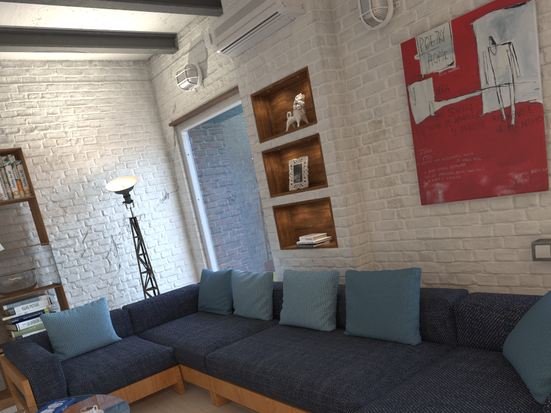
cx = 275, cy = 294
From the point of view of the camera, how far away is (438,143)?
2.74 meters

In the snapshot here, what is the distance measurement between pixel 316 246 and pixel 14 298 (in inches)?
118

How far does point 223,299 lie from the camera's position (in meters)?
4.13

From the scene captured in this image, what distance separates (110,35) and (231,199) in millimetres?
1814

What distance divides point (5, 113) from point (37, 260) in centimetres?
139

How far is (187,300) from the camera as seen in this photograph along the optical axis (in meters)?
4.47

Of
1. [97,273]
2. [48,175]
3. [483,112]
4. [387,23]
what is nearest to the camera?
[483,112]

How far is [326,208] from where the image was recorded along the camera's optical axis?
3645 mm

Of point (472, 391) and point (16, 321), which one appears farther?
point (16, 321)

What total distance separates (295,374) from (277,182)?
192cm

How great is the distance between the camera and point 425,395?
1.98m

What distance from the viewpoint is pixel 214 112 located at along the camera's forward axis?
4500mm

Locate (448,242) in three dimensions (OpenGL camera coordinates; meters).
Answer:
(1.07, 0.32, -2.91)

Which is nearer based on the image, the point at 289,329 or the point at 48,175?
the point at 289,329

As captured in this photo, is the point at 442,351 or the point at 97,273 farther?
the point at 97,273

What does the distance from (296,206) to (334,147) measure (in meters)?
0.81

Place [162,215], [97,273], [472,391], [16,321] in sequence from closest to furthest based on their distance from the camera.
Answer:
[472,391]
[16,321]
[97,273]
[162,215]

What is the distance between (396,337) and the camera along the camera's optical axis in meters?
2.60

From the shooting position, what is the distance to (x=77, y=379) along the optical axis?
10.5 feet

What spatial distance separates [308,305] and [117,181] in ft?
8.88

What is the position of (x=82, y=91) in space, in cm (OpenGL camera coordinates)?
(-197, 206, -477)

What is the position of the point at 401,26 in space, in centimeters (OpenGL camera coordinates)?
(74, 157, -275)

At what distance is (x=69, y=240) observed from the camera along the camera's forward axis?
477 centimetres
